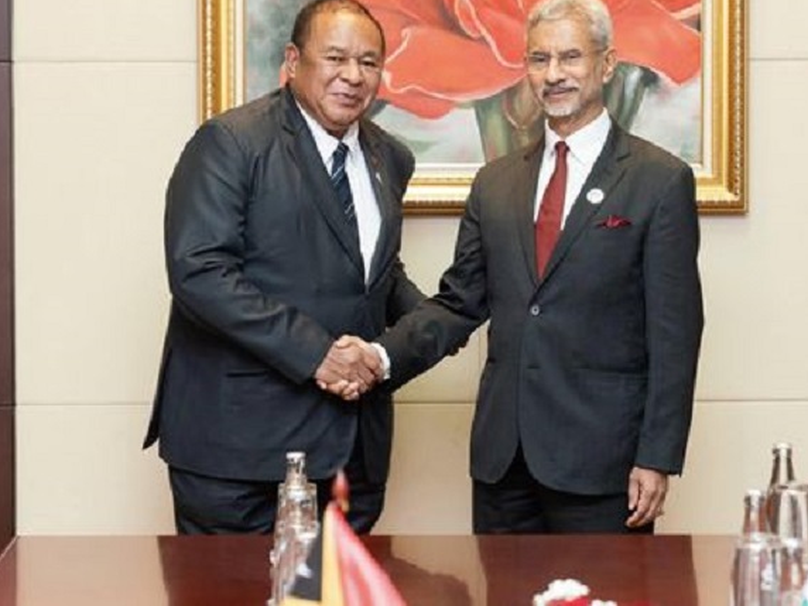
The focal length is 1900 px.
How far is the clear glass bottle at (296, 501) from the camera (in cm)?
251.2
